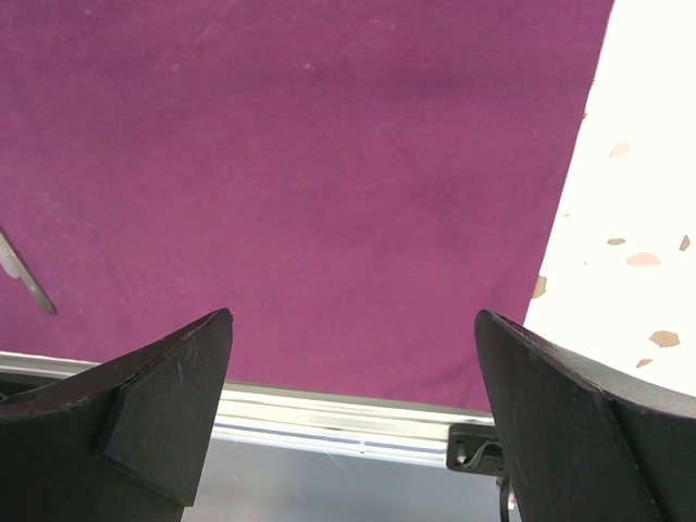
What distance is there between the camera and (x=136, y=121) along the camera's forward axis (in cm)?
25.1

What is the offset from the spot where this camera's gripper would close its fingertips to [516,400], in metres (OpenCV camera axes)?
(0.043, 0.017, -0.039)

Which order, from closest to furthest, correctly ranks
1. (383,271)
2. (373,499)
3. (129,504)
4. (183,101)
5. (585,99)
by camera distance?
(129,504)
(585,99)
(183,101)
(383,271)
(373,499)

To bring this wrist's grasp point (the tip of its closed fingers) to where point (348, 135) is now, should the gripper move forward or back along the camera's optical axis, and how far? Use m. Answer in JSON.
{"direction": "forward", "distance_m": 0.085}

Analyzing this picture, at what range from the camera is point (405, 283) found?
29.3 centimetres

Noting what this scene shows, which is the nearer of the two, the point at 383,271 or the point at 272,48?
the point at 272,48

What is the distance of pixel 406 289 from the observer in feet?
0.975

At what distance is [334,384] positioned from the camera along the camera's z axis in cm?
37.9

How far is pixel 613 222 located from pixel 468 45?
131 mm

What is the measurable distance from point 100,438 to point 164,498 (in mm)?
34

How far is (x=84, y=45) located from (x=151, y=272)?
16.0 cm

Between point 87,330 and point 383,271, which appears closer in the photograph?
point 383,271

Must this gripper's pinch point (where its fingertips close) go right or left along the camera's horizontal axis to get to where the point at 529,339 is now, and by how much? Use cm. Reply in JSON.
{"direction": "right", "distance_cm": 4.5}

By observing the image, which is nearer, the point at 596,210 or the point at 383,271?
the point at 596,210

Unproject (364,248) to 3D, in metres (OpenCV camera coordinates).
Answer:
(0.005, -0.013, 0.281)

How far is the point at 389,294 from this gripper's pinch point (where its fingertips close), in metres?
0.155

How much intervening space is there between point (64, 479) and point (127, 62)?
0.232 metres

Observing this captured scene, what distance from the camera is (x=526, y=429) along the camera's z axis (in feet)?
0.340

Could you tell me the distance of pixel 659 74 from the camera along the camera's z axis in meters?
0.194

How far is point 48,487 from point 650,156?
266mm

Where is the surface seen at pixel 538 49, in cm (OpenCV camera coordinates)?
(8.4, -10.0, 19.4)

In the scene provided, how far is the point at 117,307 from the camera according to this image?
0.363 m

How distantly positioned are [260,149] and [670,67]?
0.208 m

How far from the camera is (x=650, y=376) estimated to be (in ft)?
1.028

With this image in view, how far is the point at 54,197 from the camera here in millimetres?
298

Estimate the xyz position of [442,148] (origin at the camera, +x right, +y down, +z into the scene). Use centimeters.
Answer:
(4.6, -6.4, 23.1)

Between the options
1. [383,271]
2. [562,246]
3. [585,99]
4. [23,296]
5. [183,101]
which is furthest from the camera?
[23,296]
